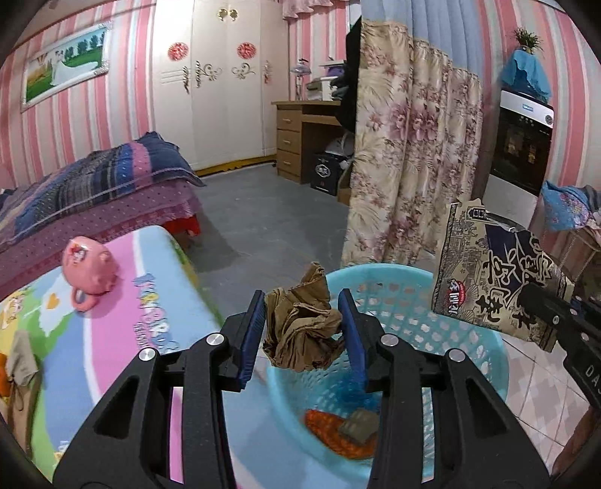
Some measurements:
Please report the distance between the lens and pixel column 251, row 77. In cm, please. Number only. 204.6
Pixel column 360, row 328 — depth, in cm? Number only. 8.6
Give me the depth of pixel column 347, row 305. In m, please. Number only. 0.104
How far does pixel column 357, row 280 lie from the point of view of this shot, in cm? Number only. 28.1
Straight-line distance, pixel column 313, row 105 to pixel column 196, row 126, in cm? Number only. 120.0
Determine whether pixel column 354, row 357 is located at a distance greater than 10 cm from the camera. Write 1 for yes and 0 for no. 0
